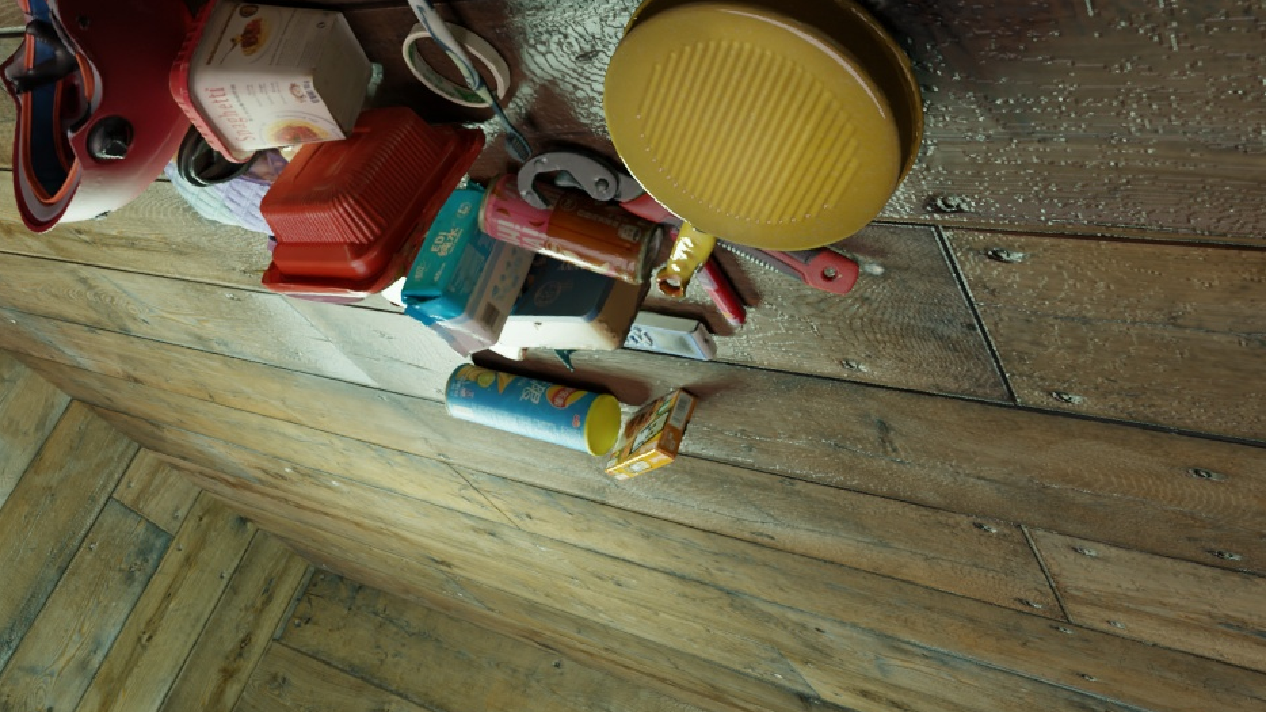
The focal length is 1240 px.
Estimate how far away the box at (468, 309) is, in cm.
126.5
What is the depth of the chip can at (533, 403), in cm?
146.4
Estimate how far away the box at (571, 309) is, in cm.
112.9
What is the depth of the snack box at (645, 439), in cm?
135.8
